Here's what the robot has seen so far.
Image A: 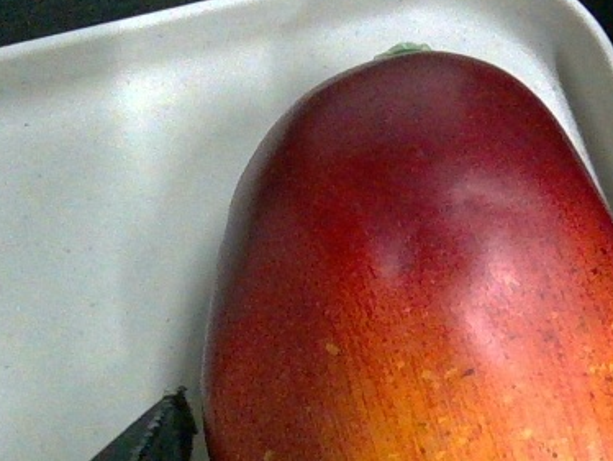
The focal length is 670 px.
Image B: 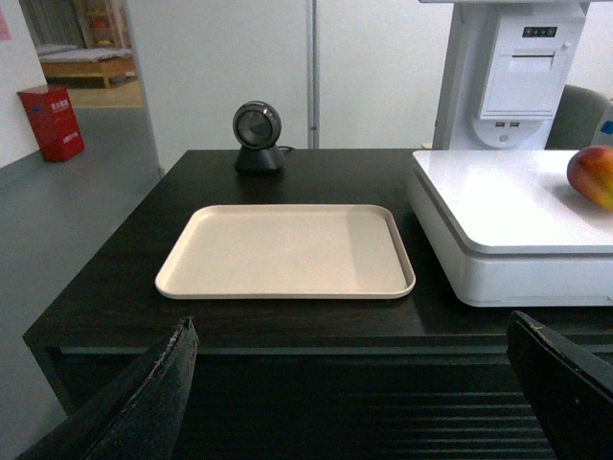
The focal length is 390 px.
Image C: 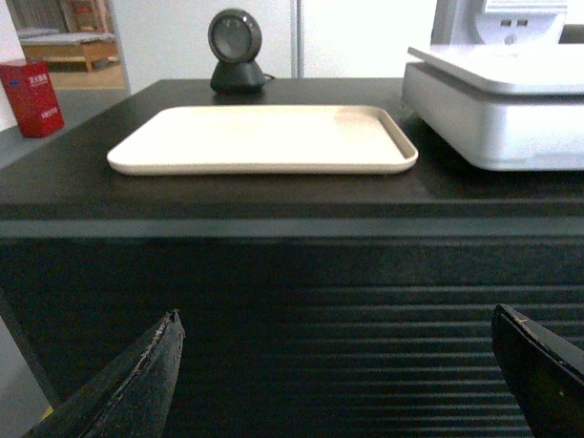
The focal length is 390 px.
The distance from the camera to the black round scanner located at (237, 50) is 67.3 centimeters.
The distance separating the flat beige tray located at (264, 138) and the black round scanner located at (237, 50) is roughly 29.9 centimeters.
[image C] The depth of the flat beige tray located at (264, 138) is 45.8 centimeters.
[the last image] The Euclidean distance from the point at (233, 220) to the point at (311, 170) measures 8.9 centimeters.
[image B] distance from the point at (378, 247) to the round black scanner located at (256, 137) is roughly 35.2 centimeters
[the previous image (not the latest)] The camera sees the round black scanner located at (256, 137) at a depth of 73.1 centimeters.
